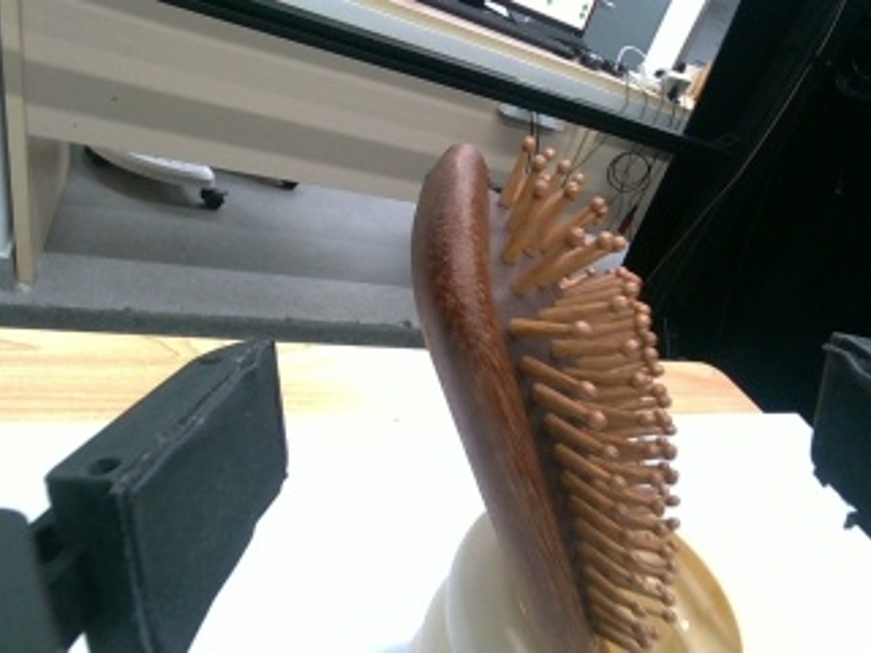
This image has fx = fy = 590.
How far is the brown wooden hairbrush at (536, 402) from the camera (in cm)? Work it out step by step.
True span ≈ 3.7 cm
Endpoints: (460, 429), (658, 360)
Span in the image = √((658 - 460)² + (429 - 360)²) = 210 px
Distance = focal length × true span / span in the image = 590 × 3.7 / 210 = 10.4 cm
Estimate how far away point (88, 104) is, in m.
1.087
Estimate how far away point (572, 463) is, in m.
0.107
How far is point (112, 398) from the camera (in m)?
0.309
